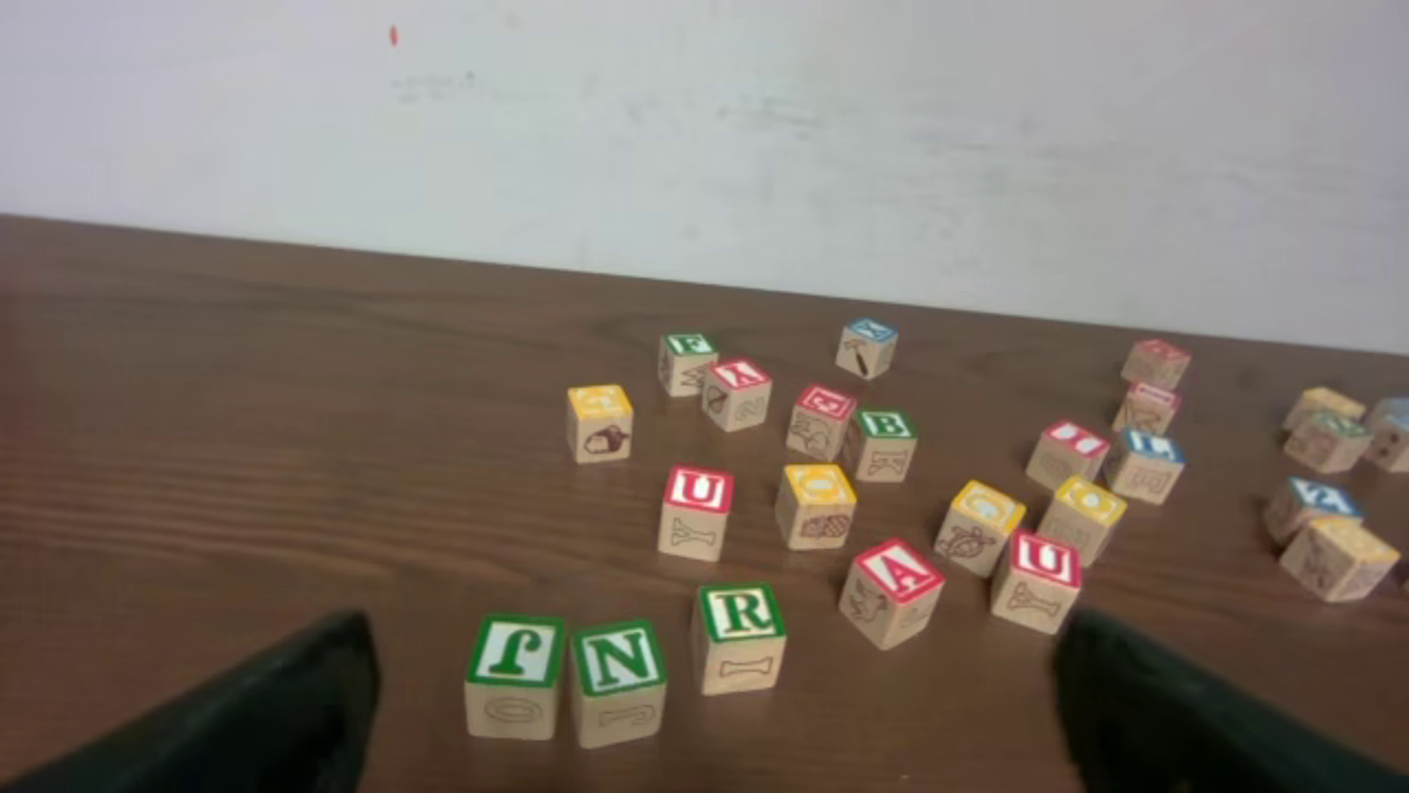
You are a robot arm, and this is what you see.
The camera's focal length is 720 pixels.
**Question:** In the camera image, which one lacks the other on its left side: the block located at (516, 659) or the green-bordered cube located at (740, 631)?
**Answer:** The block.

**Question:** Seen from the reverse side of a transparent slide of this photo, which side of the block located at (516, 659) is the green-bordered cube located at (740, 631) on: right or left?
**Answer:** Left.

